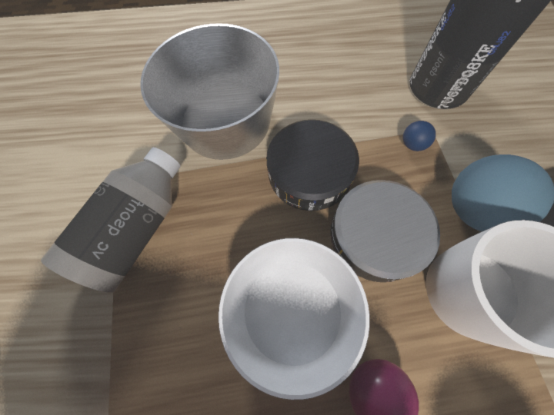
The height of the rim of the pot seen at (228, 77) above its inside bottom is 6.5 cm.
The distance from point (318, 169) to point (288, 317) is 13.0 cm.
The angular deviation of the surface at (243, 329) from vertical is 13 deg.
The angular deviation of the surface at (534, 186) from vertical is 79 deg.
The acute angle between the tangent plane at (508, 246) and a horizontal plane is 87 deg.
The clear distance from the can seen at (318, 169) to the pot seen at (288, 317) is 4.3 cm.
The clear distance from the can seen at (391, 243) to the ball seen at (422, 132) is 5.3 cm.
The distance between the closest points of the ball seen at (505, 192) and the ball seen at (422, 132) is 3.9 cm.
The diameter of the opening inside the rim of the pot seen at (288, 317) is 9.8 cm.
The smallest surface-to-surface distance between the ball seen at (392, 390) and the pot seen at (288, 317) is 1.3 cm.
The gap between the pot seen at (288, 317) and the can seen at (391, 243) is 1.2 cm.
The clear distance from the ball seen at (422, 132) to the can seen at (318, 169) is 5.6 cm.
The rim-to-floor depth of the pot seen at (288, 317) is 4.7 cm.
